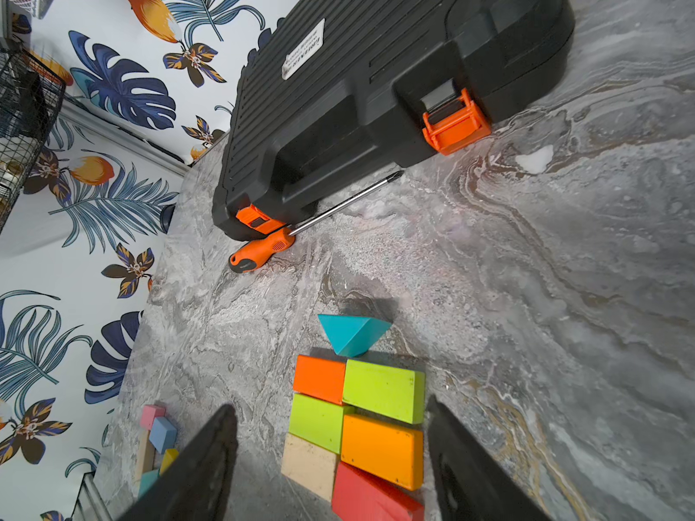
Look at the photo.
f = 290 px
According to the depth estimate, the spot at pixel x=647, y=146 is 16.5 cm from the camera.
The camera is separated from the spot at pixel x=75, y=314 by 62.9 cm.
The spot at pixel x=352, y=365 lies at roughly 23.0 cm from the camera.
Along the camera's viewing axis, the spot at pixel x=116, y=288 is 69.1 cm out.
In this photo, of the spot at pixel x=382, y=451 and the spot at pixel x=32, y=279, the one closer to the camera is the spot at pixel x=382, y=451.
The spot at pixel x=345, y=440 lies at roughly 21.8 cm from the camera.
